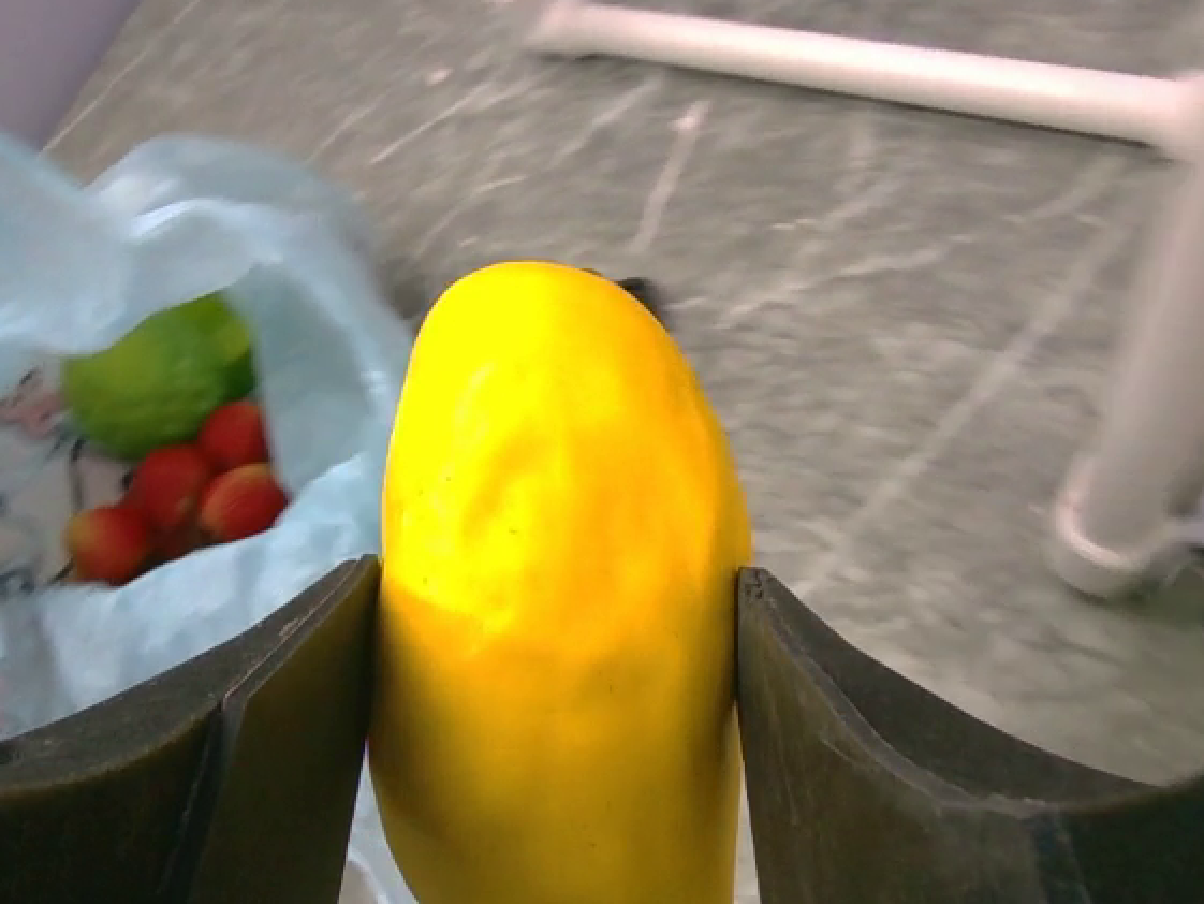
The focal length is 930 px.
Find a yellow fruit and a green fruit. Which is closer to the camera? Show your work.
Yellow fruit: pixel (552, 744), depth ~ 12.6 cm
Green fruit: pixel (142, 389), depth ~ 43.0 cm
Depths: 12.6 < 43.0
Closer: yellow fruit
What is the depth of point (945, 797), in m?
0.060
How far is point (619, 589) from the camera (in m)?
0.129
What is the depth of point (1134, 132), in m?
0.391
